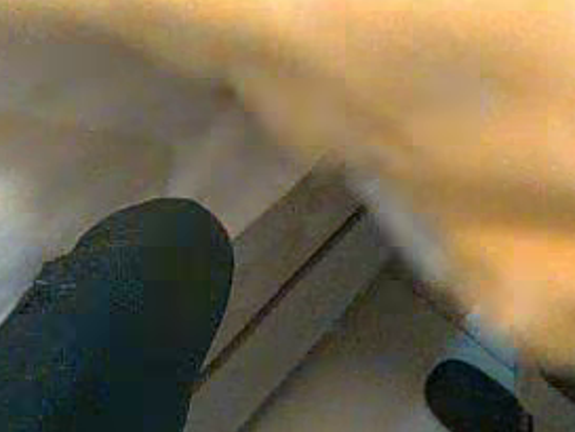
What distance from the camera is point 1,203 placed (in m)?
0.30

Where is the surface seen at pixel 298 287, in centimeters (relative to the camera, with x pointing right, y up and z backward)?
(1.0, -4.8, -58.2)

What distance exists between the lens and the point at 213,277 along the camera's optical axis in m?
0.10

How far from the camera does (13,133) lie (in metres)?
0.29

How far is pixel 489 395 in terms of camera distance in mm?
783

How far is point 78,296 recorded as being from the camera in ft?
0.26

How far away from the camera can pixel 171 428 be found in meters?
0.09

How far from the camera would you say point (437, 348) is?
83.5cm

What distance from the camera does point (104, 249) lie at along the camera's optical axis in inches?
3.45

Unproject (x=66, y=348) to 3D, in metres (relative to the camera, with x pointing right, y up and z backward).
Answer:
(-0.017, -0.011, -0.072)

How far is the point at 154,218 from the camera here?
9.5cm
